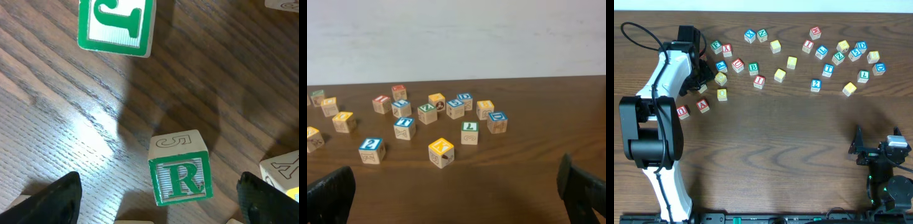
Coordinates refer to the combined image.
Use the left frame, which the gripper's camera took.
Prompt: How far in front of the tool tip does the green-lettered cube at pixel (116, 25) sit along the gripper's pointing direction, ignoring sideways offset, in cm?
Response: around 2.0 cm

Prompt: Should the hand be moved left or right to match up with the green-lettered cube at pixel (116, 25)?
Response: left

